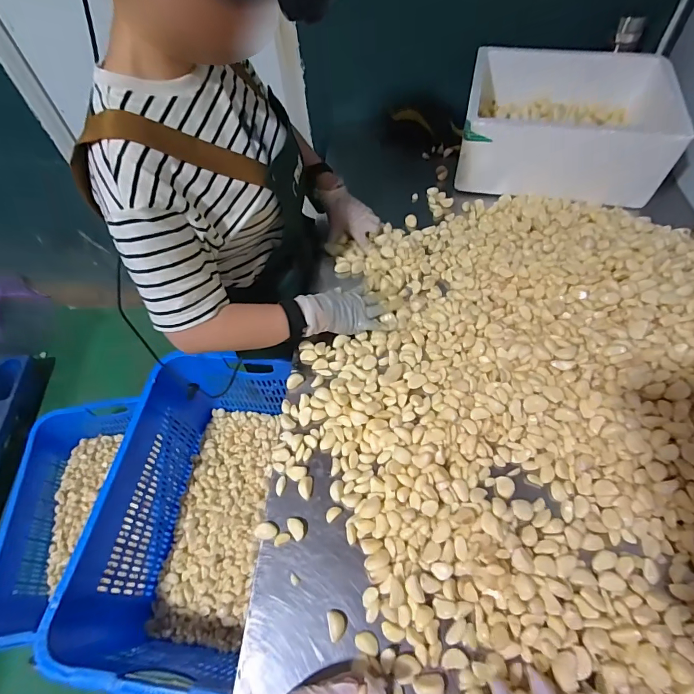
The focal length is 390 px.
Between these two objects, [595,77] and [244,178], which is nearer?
[244,178]

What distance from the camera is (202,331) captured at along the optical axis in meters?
0.565

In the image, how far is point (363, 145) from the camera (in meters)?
1.106

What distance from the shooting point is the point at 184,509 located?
3.119ft

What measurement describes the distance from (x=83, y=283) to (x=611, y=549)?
2083mm

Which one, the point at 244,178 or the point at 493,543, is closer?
the point at 493,543

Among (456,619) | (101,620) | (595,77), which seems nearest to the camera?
(456,619)

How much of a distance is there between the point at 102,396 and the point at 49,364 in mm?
292

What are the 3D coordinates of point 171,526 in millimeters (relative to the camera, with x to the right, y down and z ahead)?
(-420, 428, 934)

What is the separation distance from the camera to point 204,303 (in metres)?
0.563

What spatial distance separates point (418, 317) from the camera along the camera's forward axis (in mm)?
715

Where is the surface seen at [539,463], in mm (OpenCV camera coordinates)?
(271, 164, 555)

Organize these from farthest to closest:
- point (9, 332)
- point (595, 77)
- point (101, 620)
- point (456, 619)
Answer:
point (9, 332), point (595, 77), point (101, 620), point (456, 619)

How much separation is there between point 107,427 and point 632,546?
4.724 ft

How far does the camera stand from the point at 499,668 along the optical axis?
424mm

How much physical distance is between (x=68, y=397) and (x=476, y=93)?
1.829 meters

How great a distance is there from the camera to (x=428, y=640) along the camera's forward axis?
0.444 metres

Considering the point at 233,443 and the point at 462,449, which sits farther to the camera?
the point at 233,443

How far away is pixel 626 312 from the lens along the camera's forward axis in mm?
586

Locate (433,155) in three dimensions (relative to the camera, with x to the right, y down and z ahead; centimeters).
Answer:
(22.3, -49.0, 101.9)

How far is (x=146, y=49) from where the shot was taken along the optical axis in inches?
18.27

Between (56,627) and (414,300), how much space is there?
81.4 cm

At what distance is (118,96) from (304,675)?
70.9cm
